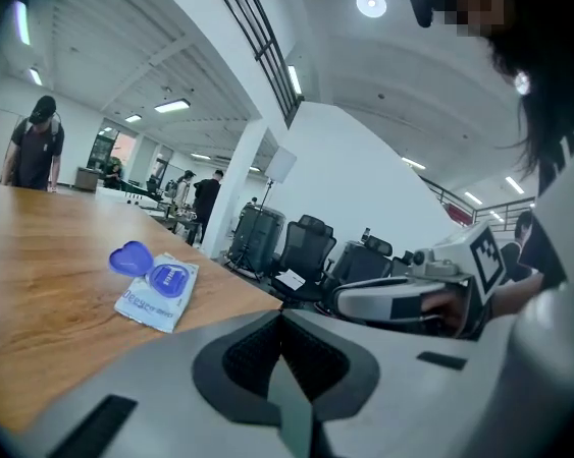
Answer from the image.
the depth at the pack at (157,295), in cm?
Around 21.3 cm.
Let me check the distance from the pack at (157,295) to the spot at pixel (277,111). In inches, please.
approx 125.0 in
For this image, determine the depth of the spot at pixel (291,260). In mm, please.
Approximately 1854 mm.
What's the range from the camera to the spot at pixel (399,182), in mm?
Roughly 2510 mm.
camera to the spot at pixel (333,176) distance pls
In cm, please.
Approximately 274.9 cm.
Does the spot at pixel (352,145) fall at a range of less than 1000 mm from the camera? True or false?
false
